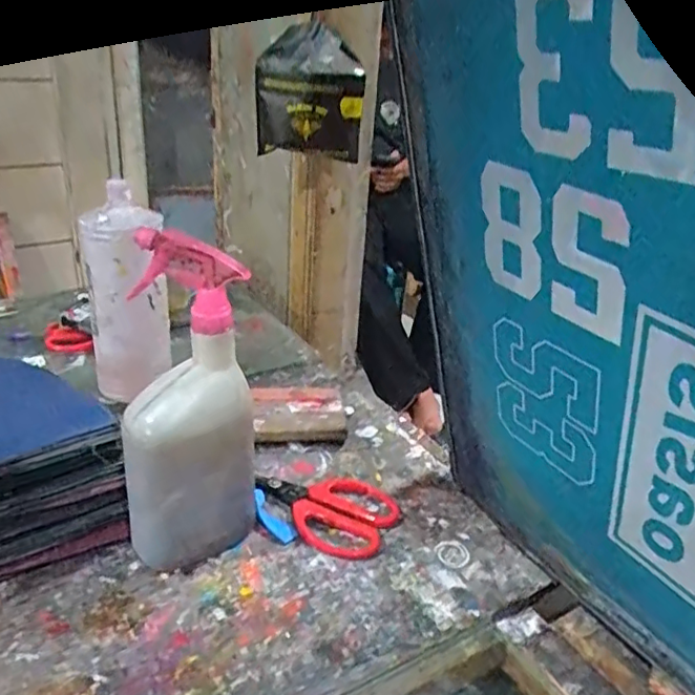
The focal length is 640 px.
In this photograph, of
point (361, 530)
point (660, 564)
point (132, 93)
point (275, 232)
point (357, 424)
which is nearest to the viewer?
point (660, 564)

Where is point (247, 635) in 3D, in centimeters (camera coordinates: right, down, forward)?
(-7.3, 21.1, 47.1)

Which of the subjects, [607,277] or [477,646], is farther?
[477,646]

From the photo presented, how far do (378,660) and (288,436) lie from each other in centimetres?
26.8

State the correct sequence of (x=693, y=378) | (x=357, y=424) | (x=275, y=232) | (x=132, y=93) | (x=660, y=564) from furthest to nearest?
(x=132, y=93) > (x=275, y=232) > (x=357, y=424) > (x=660, y=564) > (x=693, y=378)

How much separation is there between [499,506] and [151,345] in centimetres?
45.9

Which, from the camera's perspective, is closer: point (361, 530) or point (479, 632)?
point (479, 632)

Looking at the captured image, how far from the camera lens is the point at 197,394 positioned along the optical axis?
1.555 feet

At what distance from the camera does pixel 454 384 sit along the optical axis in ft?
1.572

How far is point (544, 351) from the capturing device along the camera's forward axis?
361 mm

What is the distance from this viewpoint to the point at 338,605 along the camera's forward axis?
499 mm

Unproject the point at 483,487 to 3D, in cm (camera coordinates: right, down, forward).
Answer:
(10.6, 10.9, 50.2)

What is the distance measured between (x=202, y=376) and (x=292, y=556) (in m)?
0.177

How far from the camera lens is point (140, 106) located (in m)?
2.033

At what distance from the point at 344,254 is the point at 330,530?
20.97 inches

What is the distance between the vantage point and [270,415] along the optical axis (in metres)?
0.688

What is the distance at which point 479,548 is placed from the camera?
567mm

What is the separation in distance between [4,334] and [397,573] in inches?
27.68

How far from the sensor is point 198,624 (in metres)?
0.476

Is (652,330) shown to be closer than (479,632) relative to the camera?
Yes

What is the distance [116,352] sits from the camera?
74.5 centimetres

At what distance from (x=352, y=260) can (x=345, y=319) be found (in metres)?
0.106

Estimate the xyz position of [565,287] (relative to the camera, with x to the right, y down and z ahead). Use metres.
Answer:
(0.109, -0.030, 0.322)
